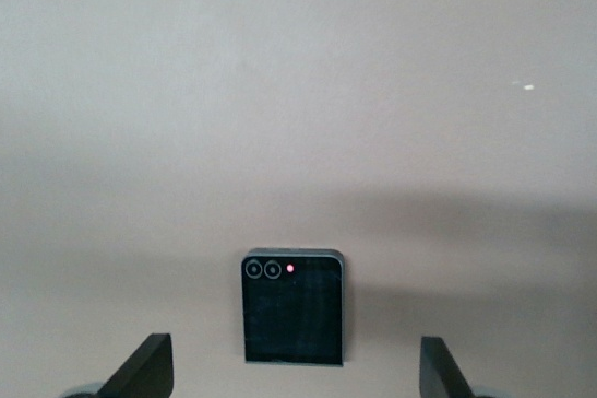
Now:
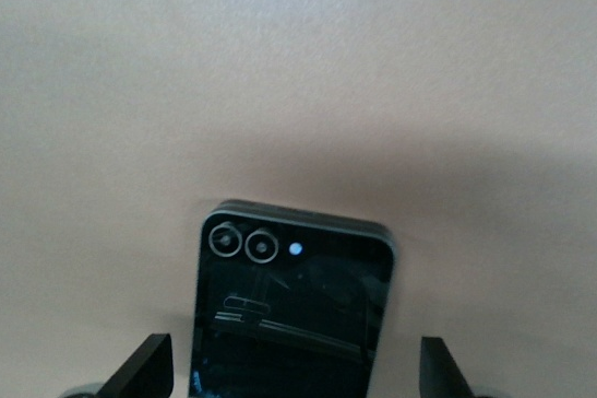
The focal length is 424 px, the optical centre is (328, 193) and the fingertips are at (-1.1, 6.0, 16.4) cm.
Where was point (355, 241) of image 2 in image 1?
[321, 260]
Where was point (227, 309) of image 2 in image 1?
[259, 306]
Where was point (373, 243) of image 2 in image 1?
[331, 260]
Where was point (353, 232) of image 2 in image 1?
[319, 255]
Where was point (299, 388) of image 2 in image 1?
[303, 342]
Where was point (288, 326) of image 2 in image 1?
[291, 311]
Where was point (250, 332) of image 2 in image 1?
[273, 316]
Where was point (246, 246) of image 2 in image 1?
[264, 270]
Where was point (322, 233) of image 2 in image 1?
[302, 258]
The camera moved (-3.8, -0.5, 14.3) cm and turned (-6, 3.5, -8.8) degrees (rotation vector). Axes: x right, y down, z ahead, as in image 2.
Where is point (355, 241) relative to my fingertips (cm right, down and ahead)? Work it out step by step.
Same point in image 1: (321, 260)
Lens distortion: small
Corrected for the turn = (321, 260) rotated by (6, -3.5, 8.8) degrees = (289, 212)
Parallax in x = 289 - 355 = -66 px
Pixels from centre = 289 - 328 = -39 px
Depth = (focal length × move right - pixels from centre × move ahead) / parallax = (424 × (-3.8) - (-39) × 14.3) / (-66) = (-1611.2 - (-557.7)) / (-66) = -1053.5 / (-66) = 16.0 cm
Right of the camera = (x - centre x) × depth / focal length = (355 - 328) × 16.0 / 424 = 1.0 cm
Down from the camera = (y - centre y) × depth / focal length = (241 - 193) × 16.0 / 424 = 1.8 cm
From the fingertips = (right, down, depth) - fingertips = (1.0, 1.8, 16.0) - (-1.1, 6.0, 16.4) = (2.1, -4.2, -0.4) cm
If I closed now, would that point be between the fingertips? no
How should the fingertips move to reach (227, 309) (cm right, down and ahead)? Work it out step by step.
Same point in image 1: (259, 306)
Lens distortion: small
Corrected for the turn = (259, 306) rotated by (6, -3.5, 8.8) degrees = (221, 247)
Parallax in y = 247 - 309 = -62 px
Pixels from centre = 247 - 193 = 54 px
Depth = (focal length × move down - pixels from centre × move ahead) / parallax = (424 × (-0.5) - 54 × 14.3) / (-62) = (-212 - 772.2) / (-62) = -984.2 / (-62) = 15.9 cm
Right of the camera = (x - centre x) × depth / focal length = (227 - 328) × 15.9 / 424 = -3.8 cm
Down from the camera = (y - centre y) × depth / focal length = (309 - 193) × 15.9 / 424 = 4.4 cm
From the fingertips = (right, down, depth) - fingertips = (-3.8, 4.4, 15.9) - (-1.1, 6.0, 16.4) = (-2.7, -1.6, -0.5) cm
If I closed now, would that point be between the fingertips? maybe
